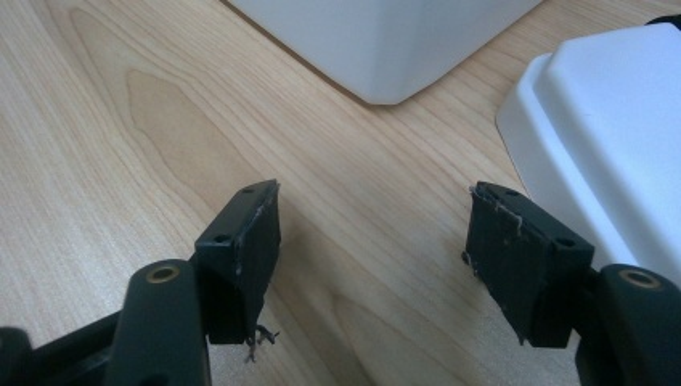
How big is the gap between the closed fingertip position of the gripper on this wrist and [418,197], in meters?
0.019

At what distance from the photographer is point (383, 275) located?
0.340 feet

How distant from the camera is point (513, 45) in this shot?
0.507 feet

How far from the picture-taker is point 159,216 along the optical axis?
11.4 cm

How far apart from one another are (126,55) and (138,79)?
0.059 ft

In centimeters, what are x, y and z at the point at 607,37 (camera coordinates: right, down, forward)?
(8.8, -5.1, 11.3)

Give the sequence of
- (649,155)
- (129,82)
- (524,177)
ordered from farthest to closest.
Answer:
(129,82) → (524,177) → (649,155)

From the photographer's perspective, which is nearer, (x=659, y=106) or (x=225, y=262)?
(x=225, y=262)

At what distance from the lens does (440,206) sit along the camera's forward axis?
115 millimetres

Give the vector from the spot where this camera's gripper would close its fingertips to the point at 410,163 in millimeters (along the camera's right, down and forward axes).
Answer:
(16, -17, 11)

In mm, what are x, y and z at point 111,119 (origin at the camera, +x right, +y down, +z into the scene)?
(-88, -28, 134)

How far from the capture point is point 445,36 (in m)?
0.116

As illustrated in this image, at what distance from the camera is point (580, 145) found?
0.099 m

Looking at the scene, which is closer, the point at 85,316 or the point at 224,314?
the point at 224,314

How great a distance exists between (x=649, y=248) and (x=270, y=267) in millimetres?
95

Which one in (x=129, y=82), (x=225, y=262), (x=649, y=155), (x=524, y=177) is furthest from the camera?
(x=129, y=82)

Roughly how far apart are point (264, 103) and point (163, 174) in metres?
0.046

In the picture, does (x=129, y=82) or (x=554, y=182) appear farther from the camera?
(x=129, y=82)

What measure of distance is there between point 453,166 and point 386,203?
0.029 meters

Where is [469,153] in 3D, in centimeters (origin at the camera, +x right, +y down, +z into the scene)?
(4.7, -1.4, 12.6)

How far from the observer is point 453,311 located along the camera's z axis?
99 millimetres

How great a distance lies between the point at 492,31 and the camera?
14.3 centimetres

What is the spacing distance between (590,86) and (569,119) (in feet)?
0.042

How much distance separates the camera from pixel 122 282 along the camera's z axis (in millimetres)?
103

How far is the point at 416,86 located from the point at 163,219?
0.098 meters

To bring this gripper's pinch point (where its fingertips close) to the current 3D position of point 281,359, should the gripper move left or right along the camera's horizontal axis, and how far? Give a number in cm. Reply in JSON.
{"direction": "left", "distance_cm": 2.4}

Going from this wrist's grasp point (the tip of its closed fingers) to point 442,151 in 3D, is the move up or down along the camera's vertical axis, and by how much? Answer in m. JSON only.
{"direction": "up", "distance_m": 0.021}
